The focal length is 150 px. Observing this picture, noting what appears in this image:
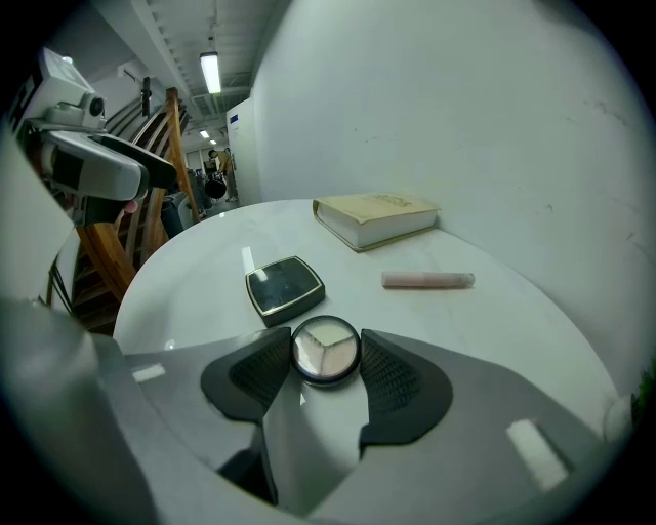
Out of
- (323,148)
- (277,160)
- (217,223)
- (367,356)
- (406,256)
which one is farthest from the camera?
(277,160)

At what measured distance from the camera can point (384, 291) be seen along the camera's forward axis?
166 millimetres

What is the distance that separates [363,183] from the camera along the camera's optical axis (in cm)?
47.0

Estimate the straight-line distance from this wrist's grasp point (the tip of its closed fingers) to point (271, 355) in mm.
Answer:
42

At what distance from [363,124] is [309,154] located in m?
0.414

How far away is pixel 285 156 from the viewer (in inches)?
40.05

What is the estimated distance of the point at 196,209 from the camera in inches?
84.04

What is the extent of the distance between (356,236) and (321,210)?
0.364ft

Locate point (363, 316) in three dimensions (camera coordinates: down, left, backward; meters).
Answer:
(0.057, -0.034, -0.142)

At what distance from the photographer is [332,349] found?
9.7cm

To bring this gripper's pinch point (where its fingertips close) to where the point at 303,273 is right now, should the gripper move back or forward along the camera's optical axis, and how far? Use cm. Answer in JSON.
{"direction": "forward", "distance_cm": 5.4}

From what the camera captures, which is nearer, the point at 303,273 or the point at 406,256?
the point at 303,273

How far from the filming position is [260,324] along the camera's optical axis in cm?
13.1

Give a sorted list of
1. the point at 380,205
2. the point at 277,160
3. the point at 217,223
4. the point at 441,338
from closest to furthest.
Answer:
1. the point at 441,338
2. the point at 380,205
3. the point at 217,223
4. the point at 277,160

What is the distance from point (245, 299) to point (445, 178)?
40.3 cm

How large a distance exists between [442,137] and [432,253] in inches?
9.54

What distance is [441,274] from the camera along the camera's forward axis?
16.9 cm

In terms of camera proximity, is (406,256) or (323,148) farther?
(323,148)

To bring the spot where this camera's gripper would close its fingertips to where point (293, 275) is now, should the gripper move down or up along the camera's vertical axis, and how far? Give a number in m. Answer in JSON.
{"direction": "up", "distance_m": 0.034}

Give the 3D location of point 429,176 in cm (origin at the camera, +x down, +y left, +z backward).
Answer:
(-17.6, -22.3, -28.2)

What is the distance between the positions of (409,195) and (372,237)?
0.700 feet

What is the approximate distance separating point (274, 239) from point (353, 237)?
13.7 cm

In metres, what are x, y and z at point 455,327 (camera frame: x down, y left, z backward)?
(0.071, -0.127, -0.121)

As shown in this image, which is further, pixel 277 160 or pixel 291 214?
pixel 277 160

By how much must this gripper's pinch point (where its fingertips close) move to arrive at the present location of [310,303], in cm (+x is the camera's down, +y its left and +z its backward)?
(-0.9, 1.0, -3.7)

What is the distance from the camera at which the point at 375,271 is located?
19.5 cm

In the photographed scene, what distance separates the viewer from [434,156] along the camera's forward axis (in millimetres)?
255
